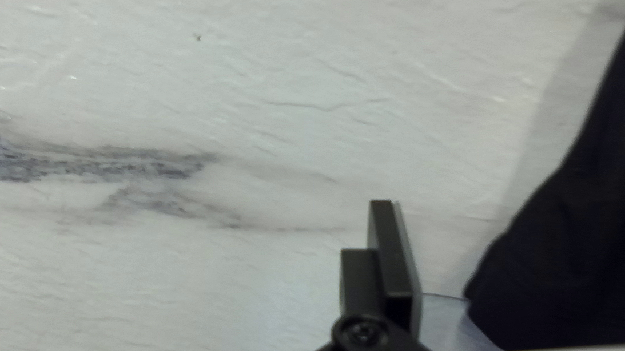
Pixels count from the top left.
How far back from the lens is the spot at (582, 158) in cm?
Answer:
Approximately 18.9 centimetres.
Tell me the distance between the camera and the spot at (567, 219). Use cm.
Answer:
Approximately 19.5 centimetres.
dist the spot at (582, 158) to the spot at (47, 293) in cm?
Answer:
Approximately 18.5 centimetres.
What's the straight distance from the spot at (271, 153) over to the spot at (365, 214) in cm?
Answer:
Approximately 3.7 centimetres.
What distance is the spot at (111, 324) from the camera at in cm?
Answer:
Approximately 21.3 centimetres.
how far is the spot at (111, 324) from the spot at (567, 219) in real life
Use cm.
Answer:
Approximately 16.1 centimetres.
